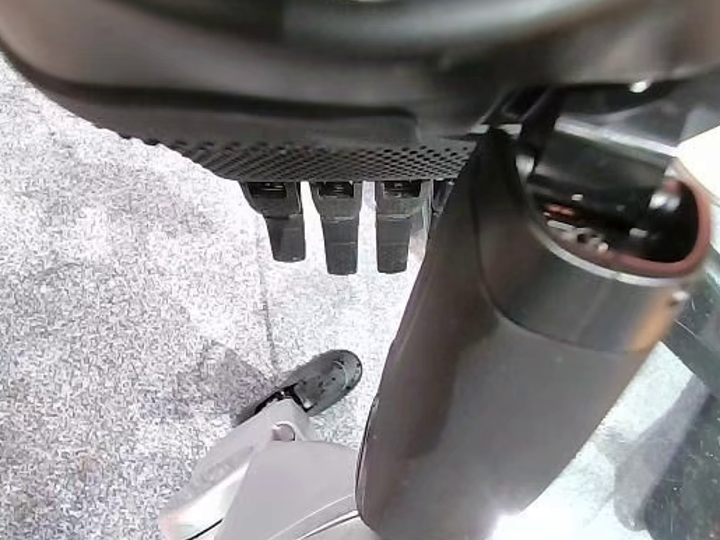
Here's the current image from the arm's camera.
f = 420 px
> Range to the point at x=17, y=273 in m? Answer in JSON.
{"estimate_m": 0.548}
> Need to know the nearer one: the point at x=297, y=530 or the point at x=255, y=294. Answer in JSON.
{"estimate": "point at x=297, y=530"}
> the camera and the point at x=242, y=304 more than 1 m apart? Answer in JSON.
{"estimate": false}
